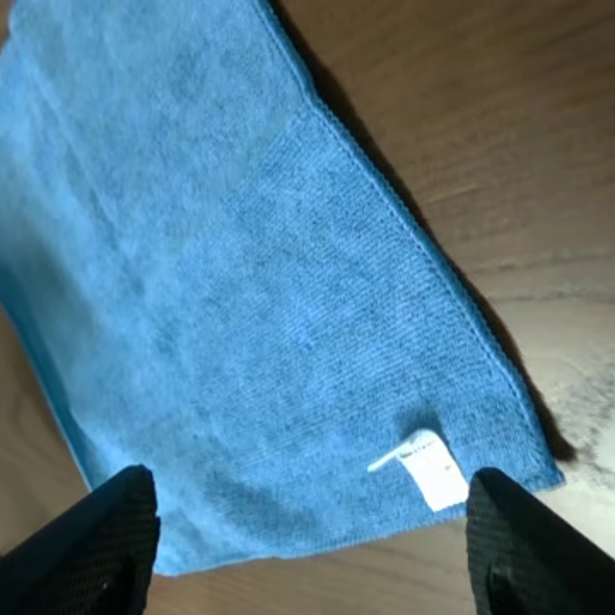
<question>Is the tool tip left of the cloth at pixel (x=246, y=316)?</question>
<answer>no</answer>
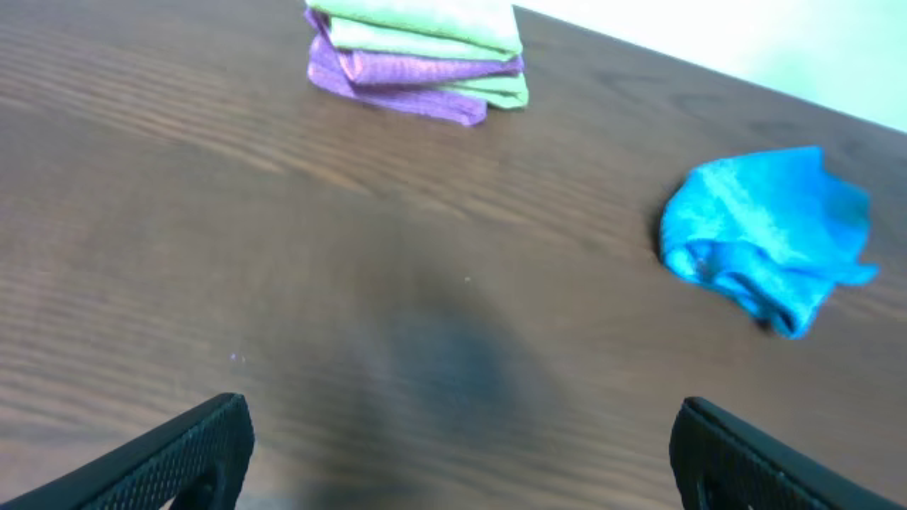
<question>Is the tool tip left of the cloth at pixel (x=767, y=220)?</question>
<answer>yes</answer>
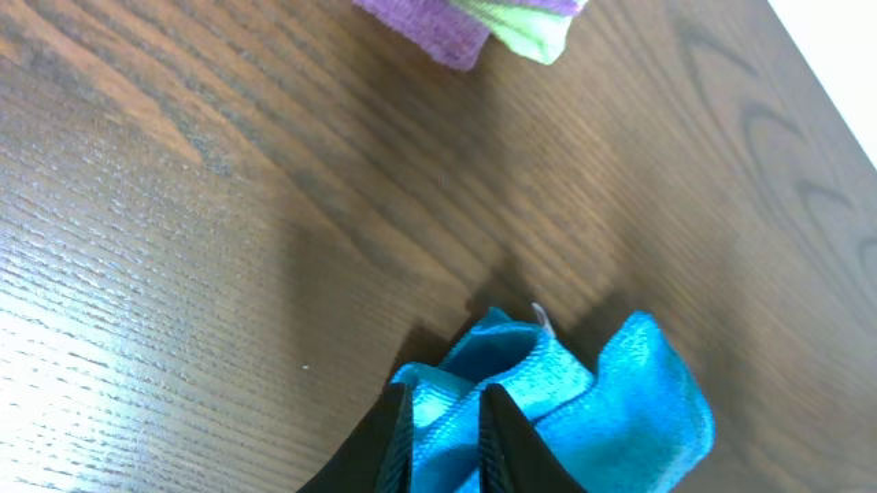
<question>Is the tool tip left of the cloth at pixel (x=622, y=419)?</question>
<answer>yes</answer>
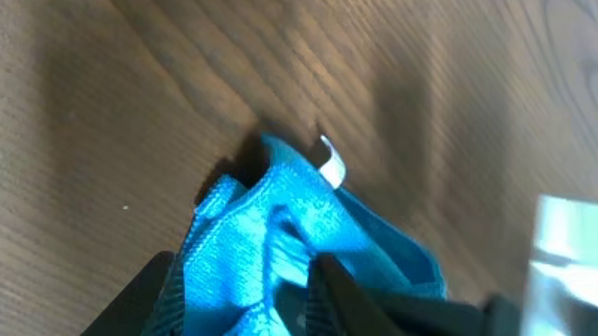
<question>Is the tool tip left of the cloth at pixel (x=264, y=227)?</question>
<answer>yes</answer>
